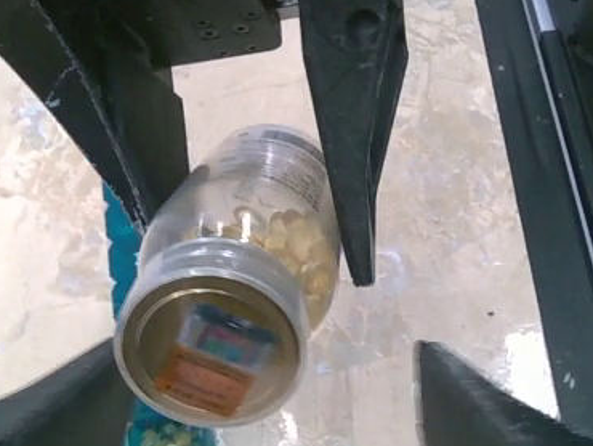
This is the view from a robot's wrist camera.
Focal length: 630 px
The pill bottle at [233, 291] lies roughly 0.032 m from the fingertips.
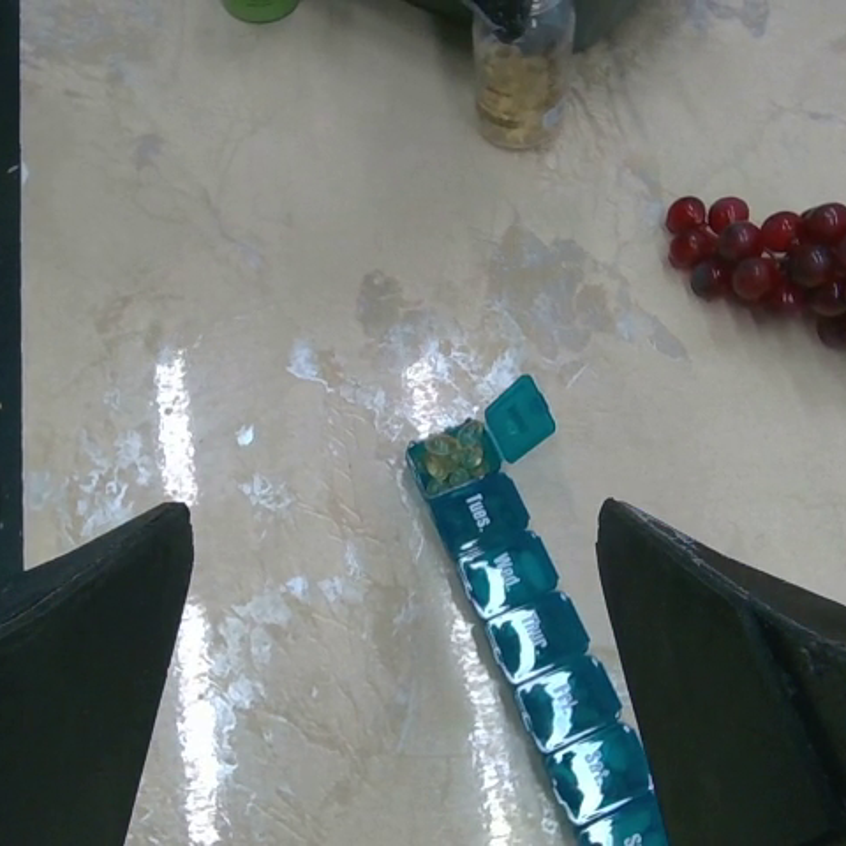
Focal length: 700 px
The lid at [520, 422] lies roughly 0.163 m from the fingertips.
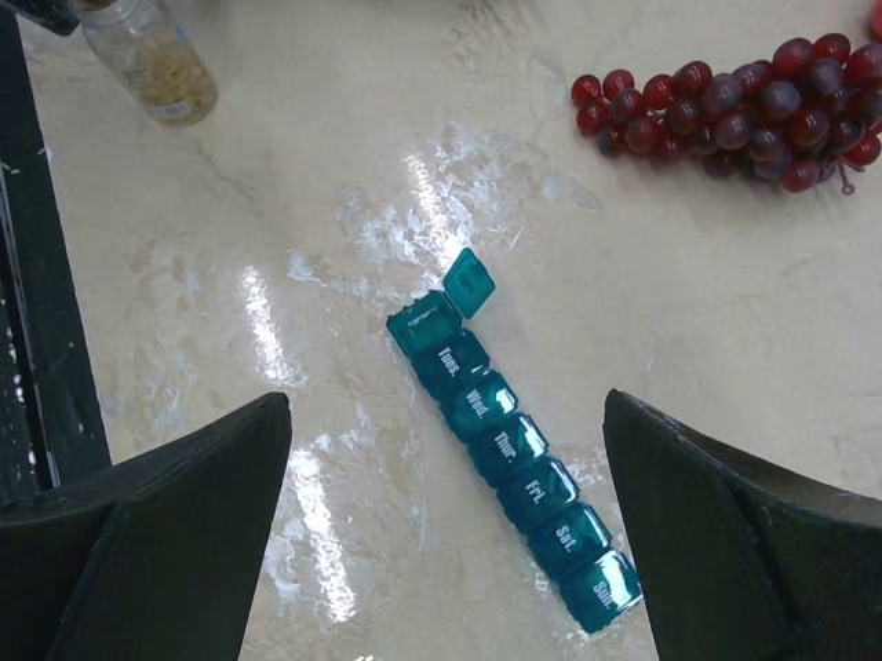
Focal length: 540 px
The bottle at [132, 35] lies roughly 0.302 m from the fingertips.
